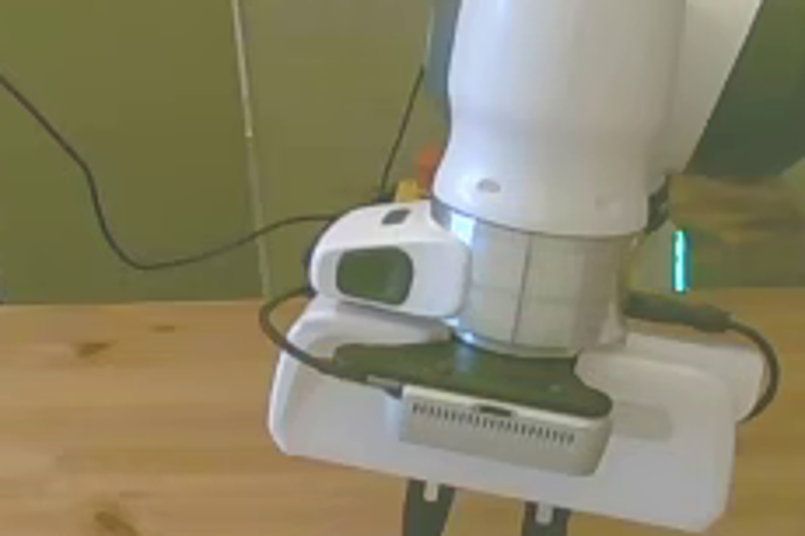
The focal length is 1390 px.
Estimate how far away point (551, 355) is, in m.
0.558
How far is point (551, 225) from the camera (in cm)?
52.1
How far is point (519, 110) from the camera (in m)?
0.508
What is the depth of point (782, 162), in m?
0.601
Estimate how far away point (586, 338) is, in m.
0.545
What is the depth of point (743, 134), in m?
0.588
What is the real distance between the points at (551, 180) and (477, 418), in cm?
11.3
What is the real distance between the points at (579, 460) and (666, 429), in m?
0.038
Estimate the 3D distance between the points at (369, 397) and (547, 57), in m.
0.165
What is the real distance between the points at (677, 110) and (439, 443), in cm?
17.2
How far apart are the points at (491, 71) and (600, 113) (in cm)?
4.3
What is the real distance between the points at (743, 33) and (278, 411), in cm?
25.0
